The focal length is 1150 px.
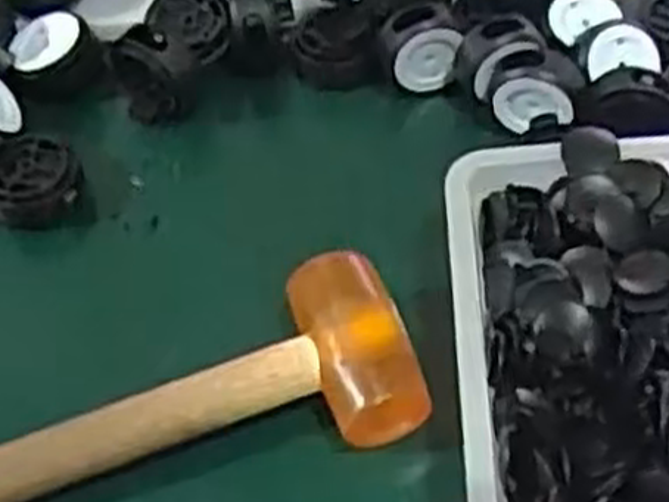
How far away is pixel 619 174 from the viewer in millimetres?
573

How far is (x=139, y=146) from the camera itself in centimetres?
71.6

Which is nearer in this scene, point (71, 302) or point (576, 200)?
point (576, 200)

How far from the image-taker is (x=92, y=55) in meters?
0.75

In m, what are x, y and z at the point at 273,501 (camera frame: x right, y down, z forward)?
(-0.029, 0.122, 0.569)

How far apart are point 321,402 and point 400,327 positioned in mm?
53

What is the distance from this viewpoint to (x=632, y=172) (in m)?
0.57

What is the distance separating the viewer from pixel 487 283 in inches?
22.18

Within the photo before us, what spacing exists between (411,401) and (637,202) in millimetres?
149

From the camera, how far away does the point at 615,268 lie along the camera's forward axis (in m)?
0.55

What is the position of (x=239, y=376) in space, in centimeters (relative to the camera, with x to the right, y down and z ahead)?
(-4.4, 6.0, 56.3)

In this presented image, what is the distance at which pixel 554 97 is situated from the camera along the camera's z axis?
0.65 m

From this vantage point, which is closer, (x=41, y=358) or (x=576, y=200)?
(x=576, y=200)

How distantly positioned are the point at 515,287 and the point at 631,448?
0.10m

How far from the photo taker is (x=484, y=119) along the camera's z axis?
2.281ft

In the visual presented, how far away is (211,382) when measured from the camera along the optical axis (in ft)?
1.84

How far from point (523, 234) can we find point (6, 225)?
0.30m

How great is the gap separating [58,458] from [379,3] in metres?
0.35

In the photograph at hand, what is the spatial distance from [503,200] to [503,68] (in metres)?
0.11

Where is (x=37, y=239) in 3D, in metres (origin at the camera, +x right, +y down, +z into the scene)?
(-0.168, -0.007, 0.689)
